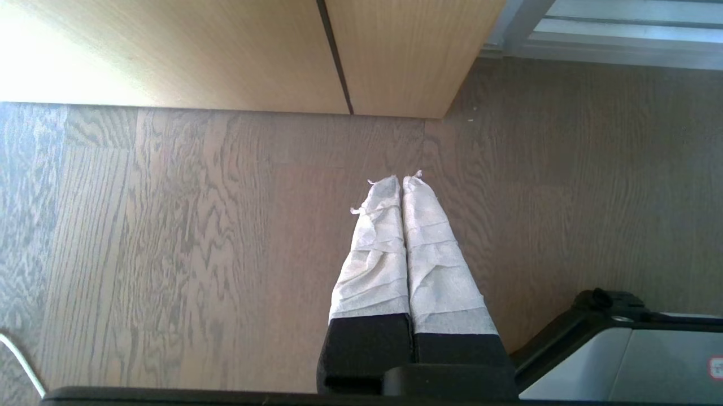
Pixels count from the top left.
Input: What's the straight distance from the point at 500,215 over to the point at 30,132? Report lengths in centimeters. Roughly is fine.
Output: 85
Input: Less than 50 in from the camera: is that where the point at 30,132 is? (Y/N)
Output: Y
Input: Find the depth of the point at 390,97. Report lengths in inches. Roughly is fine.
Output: 21
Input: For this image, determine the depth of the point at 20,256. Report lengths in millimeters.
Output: 650
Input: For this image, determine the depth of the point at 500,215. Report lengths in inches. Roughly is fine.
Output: 24
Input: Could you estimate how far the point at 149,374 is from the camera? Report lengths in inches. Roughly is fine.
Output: 25
